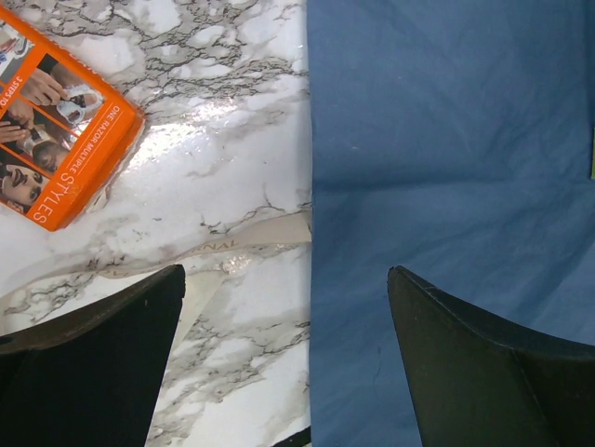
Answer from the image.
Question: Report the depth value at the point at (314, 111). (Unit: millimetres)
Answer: The point at (314, 111) sits about 272 millimetres away.

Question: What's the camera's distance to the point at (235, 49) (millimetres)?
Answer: Around 253 millimetres.

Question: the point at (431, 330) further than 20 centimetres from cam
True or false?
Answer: False.

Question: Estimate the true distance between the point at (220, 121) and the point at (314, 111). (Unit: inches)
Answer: They're about 2.7 inches apart.

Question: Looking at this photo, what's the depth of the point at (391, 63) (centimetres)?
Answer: Somewhere near 27.3 centimetres.

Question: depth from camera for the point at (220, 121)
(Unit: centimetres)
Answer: About 26.3 centimetres from the camera.

